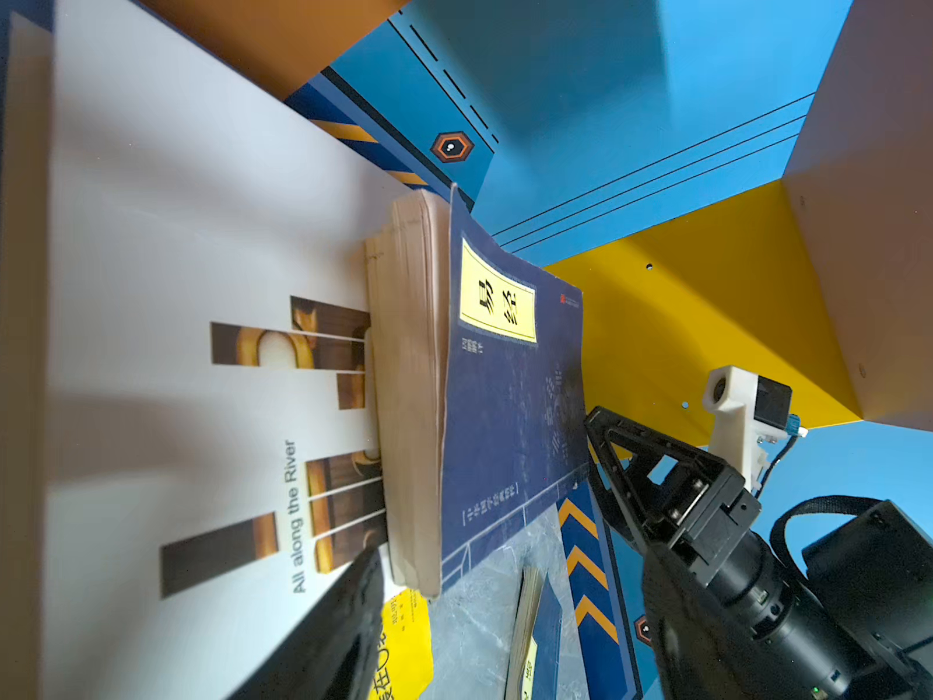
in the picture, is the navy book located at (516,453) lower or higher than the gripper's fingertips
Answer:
The navy book located at (516,453) is higher in the picture.
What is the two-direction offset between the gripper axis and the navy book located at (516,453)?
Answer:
The sideways and vertical offset from the gripper's axis to the navy book located at (516,453) is 0.002 m to the right and 0.044 m down.
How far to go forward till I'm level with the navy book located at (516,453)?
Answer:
Looks like 0.089 m.
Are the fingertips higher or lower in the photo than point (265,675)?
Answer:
In the photo, the fingertips appear higher than point (265,675).
